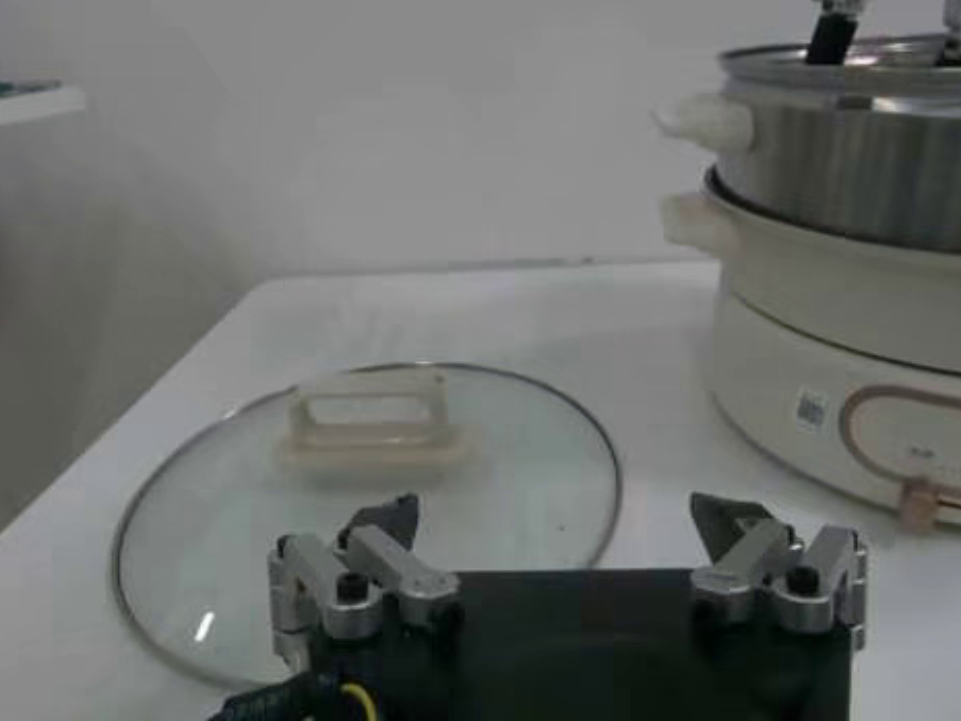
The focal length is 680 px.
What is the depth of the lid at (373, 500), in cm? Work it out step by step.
True size: about 28.4 cm
Opposite edges: (116, 596), (593, 419)
Size in the image = sqrt((593 - 116)^2 + (596 - 419)^2) = 509 px
Distance from the camera = focal length * true size / size in the image = 680 * 28.4 / 509 = 37.9 cm
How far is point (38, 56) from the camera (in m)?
0.659
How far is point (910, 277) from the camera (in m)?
0.294
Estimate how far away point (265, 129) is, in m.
0.683
